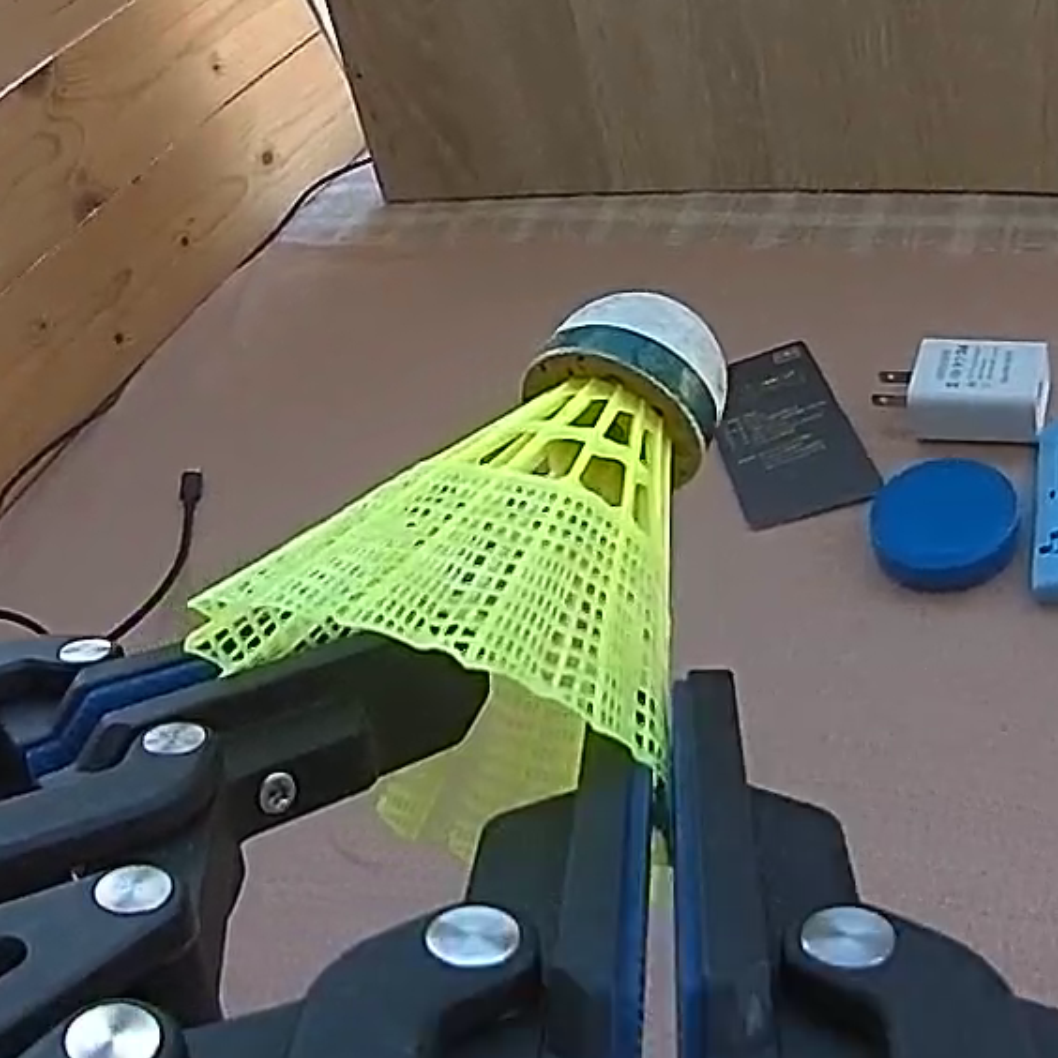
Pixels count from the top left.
Could you tell me the width of the blue lid located at (938, 516) in inches? Tell me briefly.
About 1.9 inches across.

Say which is nearer to the lens: the yellow shuttlecock located at (522, 550) or the blue lid located at (938, 516). Tell me briefly.
The yellow shuttlecock, it seems.

